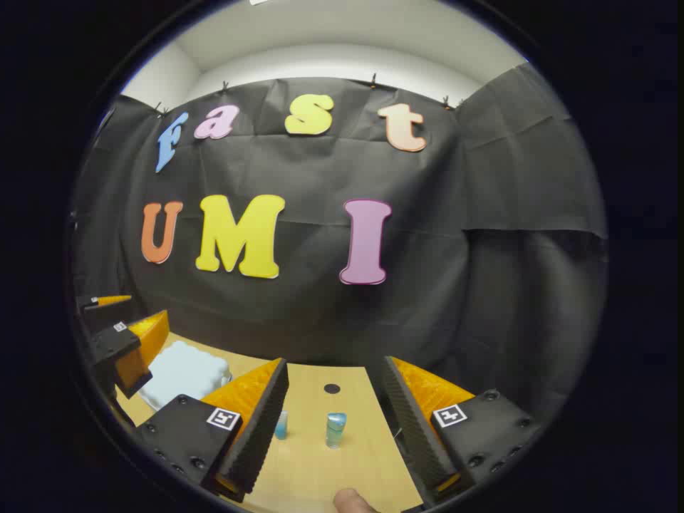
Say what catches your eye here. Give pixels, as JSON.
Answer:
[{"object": "suitcase", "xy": [183, 374]}, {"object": "table", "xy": [336, 471]}]

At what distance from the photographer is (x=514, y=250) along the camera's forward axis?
2.228 feet

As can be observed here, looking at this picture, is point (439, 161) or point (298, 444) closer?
point (298, 444)

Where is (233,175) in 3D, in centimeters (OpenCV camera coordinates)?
(-39.5, -35.2, 75.8)

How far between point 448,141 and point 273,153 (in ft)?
2.318

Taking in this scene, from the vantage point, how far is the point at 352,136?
2.549ft

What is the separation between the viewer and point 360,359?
2.747 ft

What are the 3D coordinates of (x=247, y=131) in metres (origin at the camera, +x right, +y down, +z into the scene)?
(-0.361, -0.576, 0.754)

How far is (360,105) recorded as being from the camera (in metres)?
0.772

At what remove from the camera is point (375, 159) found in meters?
0.785

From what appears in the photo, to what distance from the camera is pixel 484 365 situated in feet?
2.274

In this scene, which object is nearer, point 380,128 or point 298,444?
point 298,444

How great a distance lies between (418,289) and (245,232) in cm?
66.9

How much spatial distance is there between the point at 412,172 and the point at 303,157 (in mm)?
397

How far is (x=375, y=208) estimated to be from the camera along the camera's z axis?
2.576 ft

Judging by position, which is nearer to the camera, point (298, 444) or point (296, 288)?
point (298, 444)

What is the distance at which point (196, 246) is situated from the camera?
775mm

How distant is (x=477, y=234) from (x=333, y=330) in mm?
727
